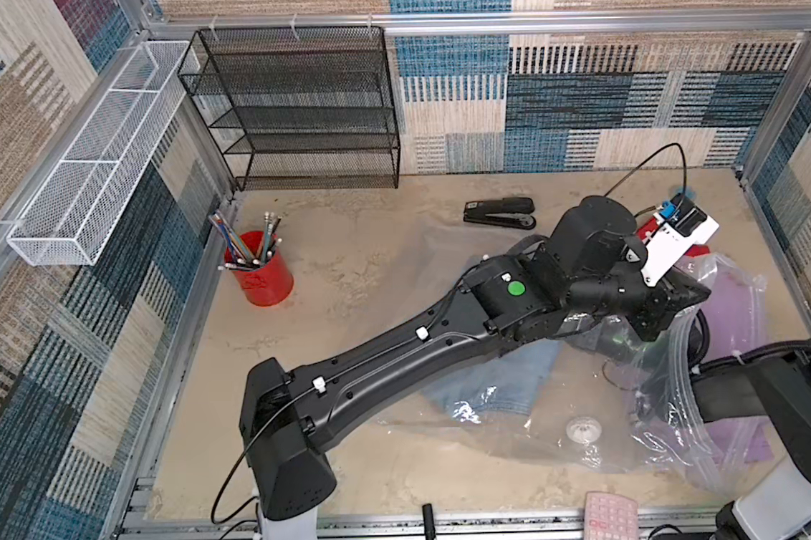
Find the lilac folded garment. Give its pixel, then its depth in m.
(738, 316), 0.773 m
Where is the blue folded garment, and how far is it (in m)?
(509, 383), 0.810 m
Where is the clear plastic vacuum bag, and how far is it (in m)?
(602, 390), 0.797 m
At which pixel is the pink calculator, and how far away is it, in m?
(610, 532), 0.767 m
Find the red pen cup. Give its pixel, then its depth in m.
(269, 283), 0.983 m
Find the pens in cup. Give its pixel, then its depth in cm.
(243, 261), 89.2 cm
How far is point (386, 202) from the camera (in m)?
1.19
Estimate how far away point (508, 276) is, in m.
0.51
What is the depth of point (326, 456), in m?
0.45
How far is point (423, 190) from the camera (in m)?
1.21
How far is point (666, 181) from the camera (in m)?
1.24
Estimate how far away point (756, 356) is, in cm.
58.1
